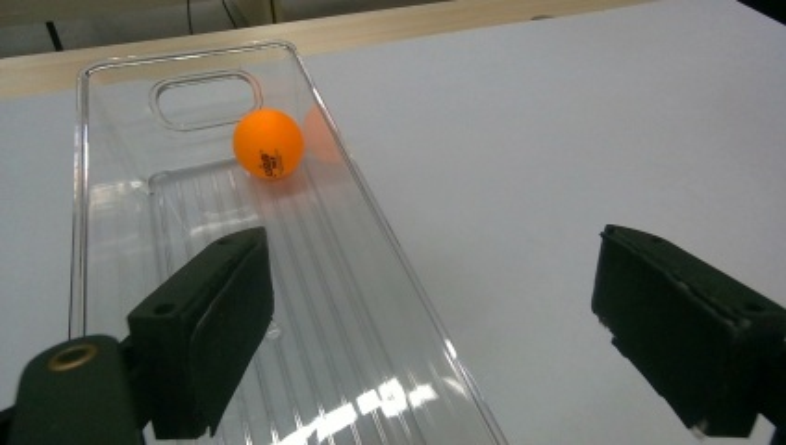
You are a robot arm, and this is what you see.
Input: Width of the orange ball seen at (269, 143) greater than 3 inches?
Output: no
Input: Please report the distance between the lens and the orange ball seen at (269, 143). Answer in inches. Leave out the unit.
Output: 8.7
